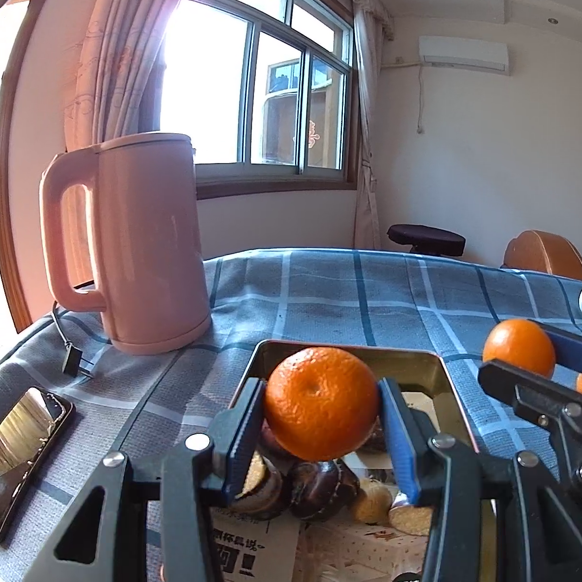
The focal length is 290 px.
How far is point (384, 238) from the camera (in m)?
2.566
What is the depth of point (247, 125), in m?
1.224
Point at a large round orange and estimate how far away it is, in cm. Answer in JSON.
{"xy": [322, 397], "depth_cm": 10.2}
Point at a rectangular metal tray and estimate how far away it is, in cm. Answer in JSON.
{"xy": [418, 371], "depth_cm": 23.7}
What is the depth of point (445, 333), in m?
0.335
